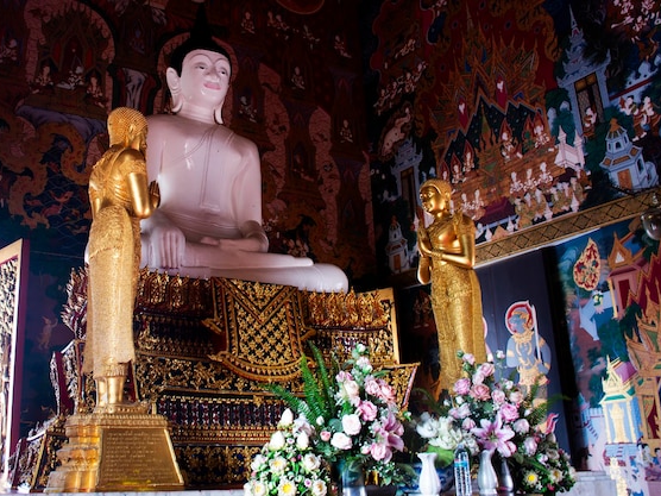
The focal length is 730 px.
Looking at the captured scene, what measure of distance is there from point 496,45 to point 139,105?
372 centimetres

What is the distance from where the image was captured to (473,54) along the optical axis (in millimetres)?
7844

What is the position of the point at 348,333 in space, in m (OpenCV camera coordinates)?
(0.12, 0.54, 4.59)

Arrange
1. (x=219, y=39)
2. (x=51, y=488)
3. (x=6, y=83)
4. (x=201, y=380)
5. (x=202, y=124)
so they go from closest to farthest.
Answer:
(x=51, y=488) → (x=201, y=380) → (x=202, y=124) → (x=6, y=83) → (x=219, y=39)

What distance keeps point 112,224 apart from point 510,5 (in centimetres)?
548

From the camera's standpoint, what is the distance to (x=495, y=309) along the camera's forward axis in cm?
697

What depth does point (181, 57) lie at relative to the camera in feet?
17.9

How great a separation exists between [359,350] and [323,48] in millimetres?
6853

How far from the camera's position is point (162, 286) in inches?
154

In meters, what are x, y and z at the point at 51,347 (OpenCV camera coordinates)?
(-2.39, 0.86, 6.23)

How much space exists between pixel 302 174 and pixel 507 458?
5.43m

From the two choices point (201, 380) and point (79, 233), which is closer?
point (201, 380)

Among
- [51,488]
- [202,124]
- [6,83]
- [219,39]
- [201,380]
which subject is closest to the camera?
[51,488]

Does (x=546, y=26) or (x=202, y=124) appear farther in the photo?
(x=546, y=26)

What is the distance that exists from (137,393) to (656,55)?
490cm

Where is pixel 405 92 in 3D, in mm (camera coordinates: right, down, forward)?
(901, -1861, 8754)

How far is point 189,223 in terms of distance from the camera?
4896 millimetres

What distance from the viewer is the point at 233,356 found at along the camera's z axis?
3.93 metres

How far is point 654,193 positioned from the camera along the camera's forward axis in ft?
19.0

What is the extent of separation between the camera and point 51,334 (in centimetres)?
626

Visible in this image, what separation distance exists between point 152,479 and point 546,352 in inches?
169

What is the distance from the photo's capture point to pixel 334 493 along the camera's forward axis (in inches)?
114

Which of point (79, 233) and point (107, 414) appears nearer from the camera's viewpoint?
point (107, 414)
